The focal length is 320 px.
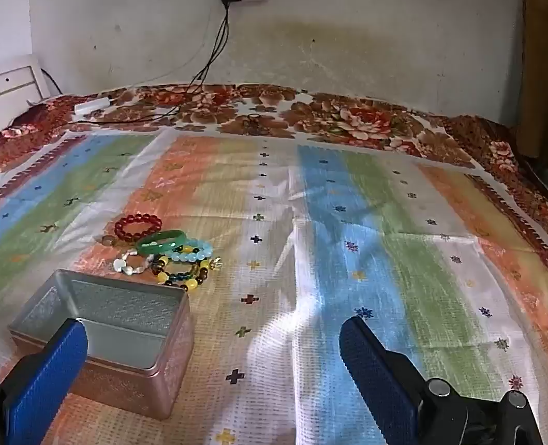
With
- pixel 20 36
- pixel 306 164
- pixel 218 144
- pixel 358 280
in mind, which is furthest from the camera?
pixel 20 36

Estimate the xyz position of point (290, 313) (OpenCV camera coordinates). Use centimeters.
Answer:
(1.9, 9.5, 32.6)

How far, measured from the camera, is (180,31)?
0.99 metres

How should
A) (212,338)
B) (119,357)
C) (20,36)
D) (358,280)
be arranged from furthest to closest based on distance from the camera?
1. (20,36)
2. (358,280)
3. (212,338)
4. (119,357)

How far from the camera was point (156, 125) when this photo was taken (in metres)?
0.89

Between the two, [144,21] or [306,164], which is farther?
[144,21]

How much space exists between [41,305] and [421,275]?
46.0cm

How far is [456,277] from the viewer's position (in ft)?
1.36

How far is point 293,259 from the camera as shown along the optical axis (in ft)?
1.35

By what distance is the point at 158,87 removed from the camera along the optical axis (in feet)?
3.59

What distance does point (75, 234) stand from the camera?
1.342ft

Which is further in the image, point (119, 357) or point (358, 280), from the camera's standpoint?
point (358, 280)

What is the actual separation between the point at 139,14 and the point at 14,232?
39.35 inches

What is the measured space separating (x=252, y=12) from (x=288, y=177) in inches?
29.02

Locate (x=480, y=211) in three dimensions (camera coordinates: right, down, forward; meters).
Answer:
(0.491, -0.031, 0.635)

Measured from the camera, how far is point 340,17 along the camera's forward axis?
3.117ft

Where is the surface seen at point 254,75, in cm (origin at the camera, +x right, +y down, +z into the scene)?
(-5.4, -54.0, 108.6)

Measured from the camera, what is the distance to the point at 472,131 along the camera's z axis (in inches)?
37.90

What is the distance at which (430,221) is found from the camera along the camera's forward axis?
553 millimetres

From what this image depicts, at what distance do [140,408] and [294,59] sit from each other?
1135mm

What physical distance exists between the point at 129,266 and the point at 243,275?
14.4 cm

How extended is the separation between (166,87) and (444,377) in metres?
1.22

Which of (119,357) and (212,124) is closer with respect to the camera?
(119,357)
